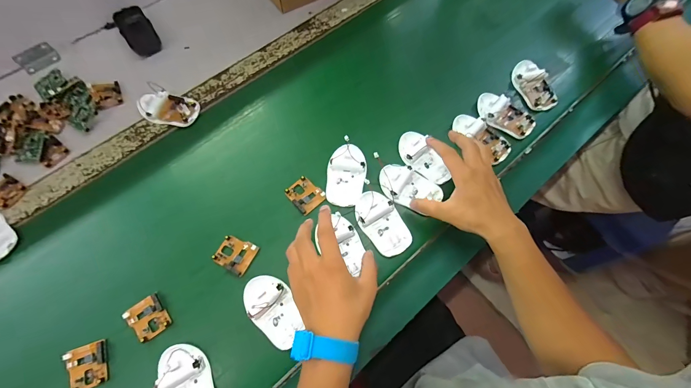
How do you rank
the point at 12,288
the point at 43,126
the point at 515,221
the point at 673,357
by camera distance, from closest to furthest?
the point at 515,221, the point at 12,288, the point at 43,126, the point at 673,357

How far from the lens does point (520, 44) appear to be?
594 millimetres

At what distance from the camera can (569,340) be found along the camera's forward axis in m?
0.34

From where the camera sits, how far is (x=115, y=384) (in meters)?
0.38

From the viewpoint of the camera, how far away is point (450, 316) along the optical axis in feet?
1.97

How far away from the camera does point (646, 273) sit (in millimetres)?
1055

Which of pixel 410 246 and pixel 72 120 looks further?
pixel 72 120

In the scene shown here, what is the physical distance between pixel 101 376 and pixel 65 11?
63.0 centimetres

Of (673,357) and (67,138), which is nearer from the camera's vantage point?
(67,138)

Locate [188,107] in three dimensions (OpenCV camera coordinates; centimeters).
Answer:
(-25.7, -14.3, 50.0)

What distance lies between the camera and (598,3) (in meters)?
0.61

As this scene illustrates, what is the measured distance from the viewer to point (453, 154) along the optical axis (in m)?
0.40

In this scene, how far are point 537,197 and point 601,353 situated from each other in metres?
0.59

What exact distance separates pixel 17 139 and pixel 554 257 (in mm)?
1361

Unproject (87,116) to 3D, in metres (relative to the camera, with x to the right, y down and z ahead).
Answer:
(-0.415, -0.125, 0.490)

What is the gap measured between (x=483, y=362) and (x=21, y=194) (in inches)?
30.06

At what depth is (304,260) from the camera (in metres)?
0.34

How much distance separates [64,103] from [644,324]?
184.3 cm

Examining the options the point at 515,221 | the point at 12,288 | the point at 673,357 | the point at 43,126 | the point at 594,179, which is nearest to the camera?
the point at 515,221

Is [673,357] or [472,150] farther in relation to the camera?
[673,357]

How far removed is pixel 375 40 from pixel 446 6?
0.17m

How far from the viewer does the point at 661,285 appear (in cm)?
103.4

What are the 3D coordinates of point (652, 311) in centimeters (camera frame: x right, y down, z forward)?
(113.4, 43.4, 112.8)
